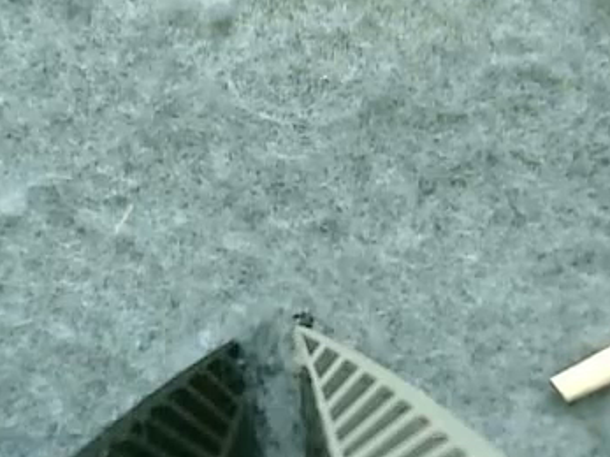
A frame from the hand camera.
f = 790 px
Measured from the camera, the point at (x=167, y=252) is 0.137 metres away.
The camera is separated from the point at (x=20, y=289) by 0.139 metres.
Of the point at (x=220, y=394) and the point at (x=185, y=18), the one farther from the camera is the point at (x=185, y=18).
Between the point at (x=591, y=440) and the point at (x=329, y=436), the object deeper in the scene is the point at (x=591, y=440).
